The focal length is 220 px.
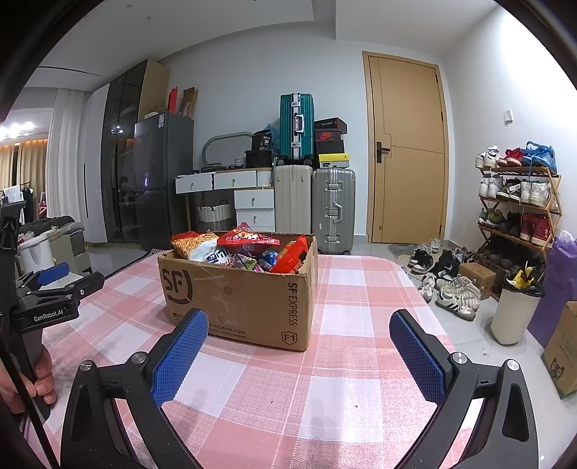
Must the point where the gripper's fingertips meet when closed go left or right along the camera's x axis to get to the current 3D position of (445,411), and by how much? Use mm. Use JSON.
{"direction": "right", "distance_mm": 40}

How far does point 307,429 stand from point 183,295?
210 millimetres

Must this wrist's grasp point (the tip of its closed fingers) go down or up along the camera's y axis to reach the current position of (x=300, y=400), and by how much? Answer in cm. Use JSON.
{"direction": "down", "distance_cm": 10.5}

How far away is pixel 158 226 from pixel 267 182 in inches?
50.69

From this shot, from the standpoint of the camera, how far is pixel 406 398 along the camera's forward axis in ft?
0.529

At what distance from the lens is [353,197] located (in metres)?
1.764

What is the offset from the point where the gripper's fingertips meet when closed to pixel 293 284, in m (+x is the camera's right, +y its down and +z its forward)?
(-0.006, -0.003, 0.084)

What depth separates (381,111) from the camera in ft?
6.132

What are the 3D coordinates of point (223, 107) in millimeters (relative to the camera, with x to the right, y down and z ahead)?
(-849, -1602, 1994)

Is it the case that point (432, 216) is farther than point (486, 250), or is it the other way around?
point (432, 216)

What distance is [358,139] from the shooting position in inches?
78.79

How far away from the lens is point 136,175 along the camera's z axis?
1862 millimetres

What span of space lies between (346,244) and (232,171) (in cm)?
119.2

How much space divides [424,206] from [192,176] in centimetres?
242.0

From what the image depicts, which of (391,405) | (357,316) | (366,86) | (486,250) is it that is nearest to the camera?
(391,405)

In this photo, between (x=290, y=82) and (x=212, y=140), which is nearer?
(x=290, y=82)

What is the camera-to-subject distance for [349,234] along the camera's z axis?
1862 millimetres

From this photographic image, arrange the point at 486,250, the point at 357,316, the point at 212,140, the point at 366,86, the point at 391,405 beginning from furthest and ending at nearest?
the point at 212,140 → the point at 366,86 → the point at 486,250 → the point at 357,316 → the point at 391,405

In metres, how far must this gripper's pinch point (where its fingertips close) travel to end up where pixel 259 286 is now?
0.100

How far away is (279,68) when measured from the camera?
1.792 metres

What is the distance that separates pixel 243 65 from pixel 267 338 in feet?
9.074

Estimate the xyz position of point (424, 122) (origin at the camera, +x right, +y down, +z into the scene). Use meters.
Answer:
(1.367, -1.398, 1.842)

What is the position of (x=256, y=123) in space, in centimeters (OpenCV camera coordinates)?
(-45.5, -134.2, 203.5)

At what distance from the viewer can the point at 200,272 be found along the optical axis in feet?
0.760

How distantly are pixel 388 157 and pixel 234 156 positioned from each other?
162.0 cm

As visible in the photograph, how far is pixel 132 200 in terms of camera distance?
6.733 feet
